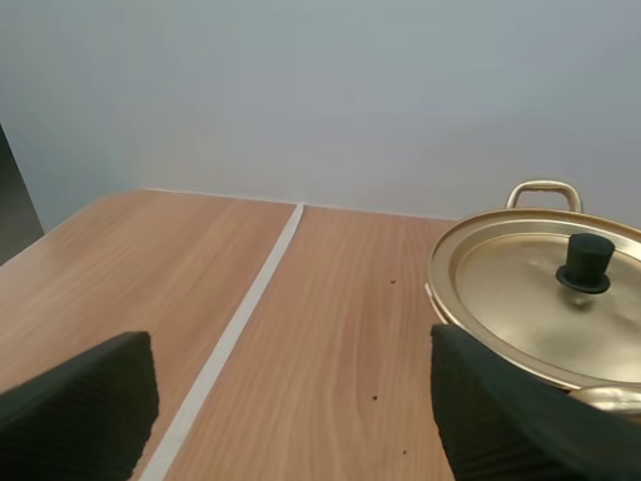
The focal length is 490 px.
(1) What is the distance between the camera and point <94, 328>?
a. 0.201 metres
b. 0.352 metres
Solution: b. 0.352 metres
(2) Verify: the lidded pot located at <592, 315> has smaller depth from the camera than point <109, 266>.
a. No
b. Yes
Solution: b. Yes
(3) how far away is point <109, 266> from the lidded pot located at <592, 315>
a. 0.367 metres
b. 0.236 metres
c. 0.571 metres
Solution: a. 0.367 metres
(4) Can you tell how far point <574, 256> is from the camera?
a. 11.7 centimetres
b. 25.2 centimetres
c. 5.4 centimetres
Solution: b. 25.2 centimetres
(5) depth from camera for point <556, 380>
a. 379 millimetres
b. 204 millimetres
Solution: b. 204 millimetres
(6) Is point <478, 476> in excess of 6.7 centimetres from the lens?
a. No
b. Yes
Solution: b. Yes
